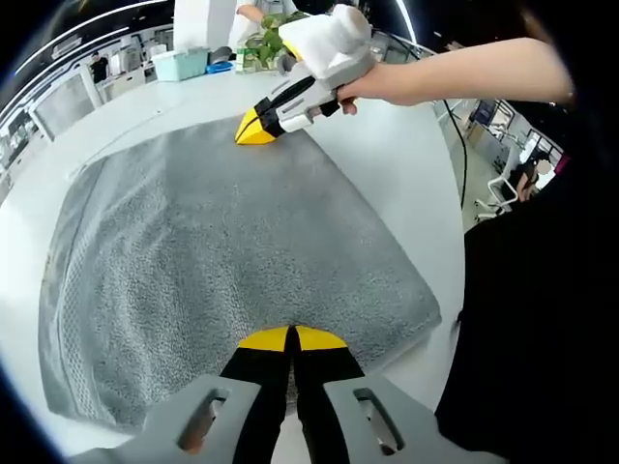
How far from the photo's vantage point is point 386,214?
7.63 inches

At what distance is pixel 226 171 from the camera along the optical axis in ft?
0.622

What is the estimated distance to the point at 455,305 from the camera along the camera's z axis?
0.475ft

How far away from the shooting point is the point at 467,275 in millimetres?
164

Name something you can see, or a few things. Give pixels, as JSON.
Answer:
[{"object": "teal bin", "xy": [182, 64]}, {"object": "plant", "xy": [265, 43]}]

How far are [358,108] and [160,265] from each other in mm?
485

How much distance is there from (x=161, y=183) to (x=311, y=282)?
0.175 m

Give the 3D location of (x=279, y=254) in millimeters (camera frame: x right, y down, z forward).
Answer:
(-14, 14, 141)

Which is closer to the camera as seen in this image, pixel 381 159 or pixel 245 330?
pixel 245 330

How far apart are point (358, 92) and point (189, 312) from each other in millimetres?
235

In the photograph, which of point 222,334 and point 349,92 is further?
point 349,92

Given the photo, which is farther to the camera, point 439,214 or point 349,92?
point 439,214

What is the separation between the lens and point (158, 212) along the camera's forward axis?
0.481 feet

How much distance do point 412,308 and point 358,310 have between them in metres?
0.044

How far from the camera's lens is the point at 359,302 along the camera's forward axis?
12.7 centimetres

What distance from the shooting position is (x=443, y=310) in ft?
0.462

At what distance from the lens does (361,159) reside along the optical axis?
25.1 cm

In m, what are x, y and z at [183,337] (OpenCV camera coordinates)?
(-0.071, 0.063, 0.099)
